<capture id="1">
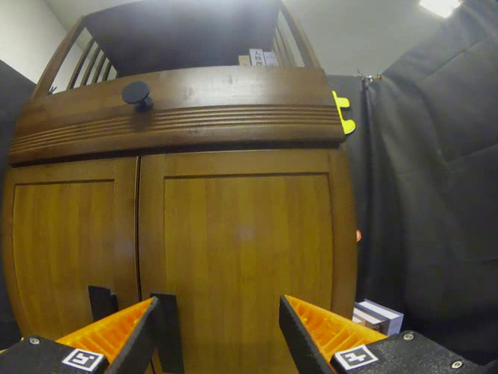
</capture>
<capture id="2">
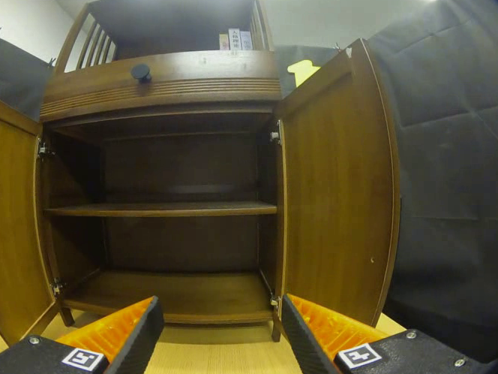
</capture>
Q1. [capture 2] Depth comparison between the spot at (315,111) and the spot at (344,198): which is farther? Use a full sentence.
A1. Of the spot at (315,111) and the spot at (344,198), the one farther from the camera is the spot at (315,111).

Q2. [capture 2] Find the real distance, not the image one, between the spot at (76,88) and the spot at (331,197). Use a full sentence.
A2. The actual distance between the spot at (76,88) and the spot at (331,197) is close to 57.1 cm.

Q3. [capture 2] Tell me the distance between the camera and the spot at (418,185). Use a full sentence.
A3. The distance from the camera to the spot at (418,185) is 67.8 cm.

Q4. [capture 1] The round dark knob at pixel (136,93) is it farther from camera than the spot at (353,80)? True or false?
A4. false

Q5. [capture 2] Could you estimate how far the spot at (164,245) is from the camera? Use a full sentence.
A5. Relative to the camera, the spot at (164,245) sits at a depth of 76.6 cm.

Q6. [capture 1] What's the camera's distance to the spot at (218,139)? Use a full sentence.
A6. The spot at (218,139) appears at a camera distance of 29.6 cm.

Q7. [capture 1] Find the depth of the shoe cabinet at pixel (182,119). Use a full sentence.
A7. Seen from the camera, the shoe cabinet at pixel (182,119) lies at a depth of 30.1 cm.

